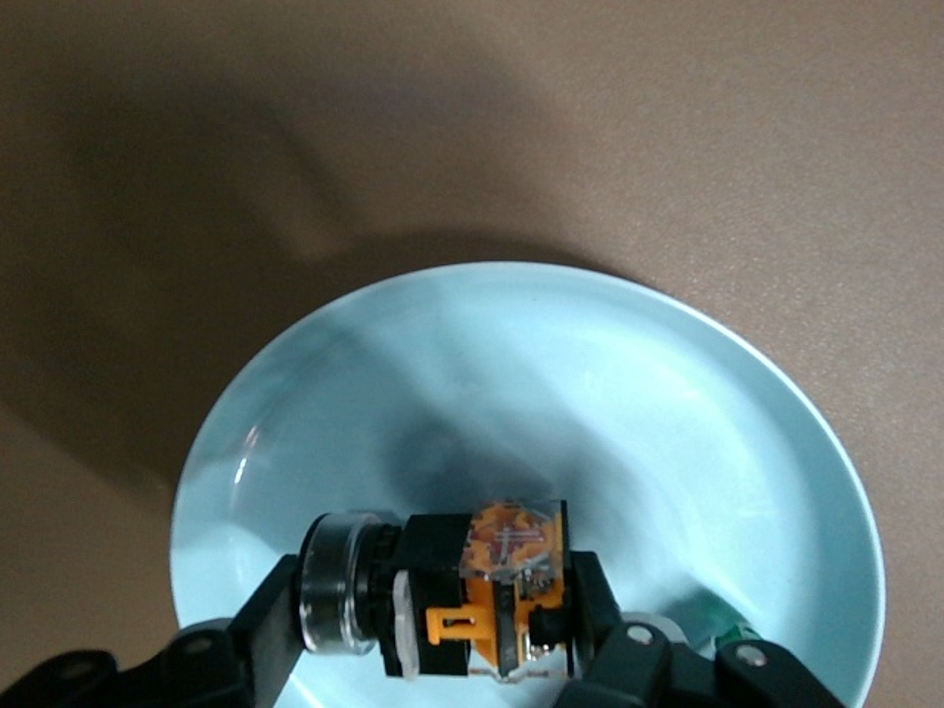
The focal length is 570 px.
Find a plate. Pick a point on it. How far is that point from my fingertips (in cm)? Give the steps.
Where the fingertips would meet: at (441, 576), depth ≈ 16.4 cm
Plate: at (444, 390), depth ≈ 15.2 cm
Forward = object depth - fingertip depth = 15.2 - 16.4 = -1.2 cm
Right of the fingertips ≈ 0.2 cm
Down from the fingertips ≈ -5.4 cm
Distance = √(forward² + right² + down²) = √((-1.2)² + 0.2² + (-5.4)²) = 5.5 cm
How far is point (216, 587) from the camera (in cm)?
16.6
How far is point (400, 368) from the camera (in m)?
0.151
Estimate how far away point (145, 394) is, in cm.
16.8
